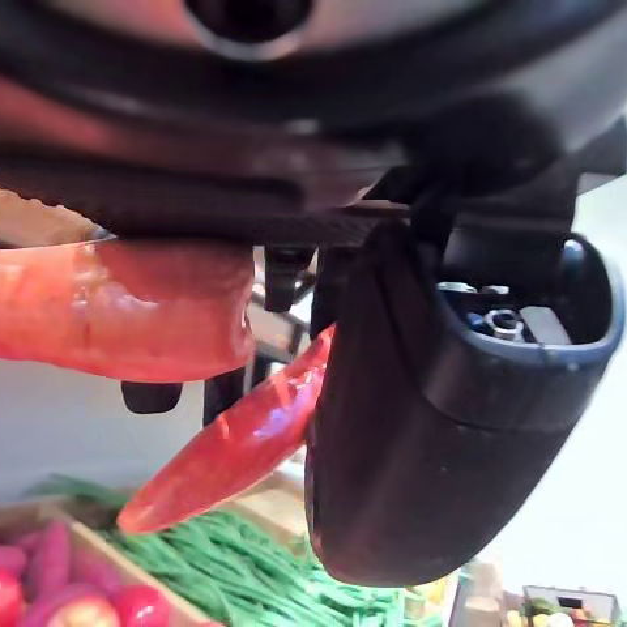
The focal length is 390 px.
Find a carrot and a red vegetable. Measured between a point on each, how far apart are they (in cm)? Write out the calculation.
Carrot: pixel (149, 312), depth ≈ 8.2 cm
Red vegetable: pixel (259, 431), depth ≈ 11.6 cm
Difference in the image plane ≈ 4.0 cm
Depth difference = 11.6 − 8.2 = 3.4 cm
Straight-line distance = √(difference in the image plane² + depth difference²) = √(4.0² + 3.4²) = 5.2 cm
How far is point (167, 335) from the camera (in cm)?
8.5
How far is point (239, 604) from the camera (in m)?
0.557
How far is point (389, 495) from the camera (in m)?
0.062
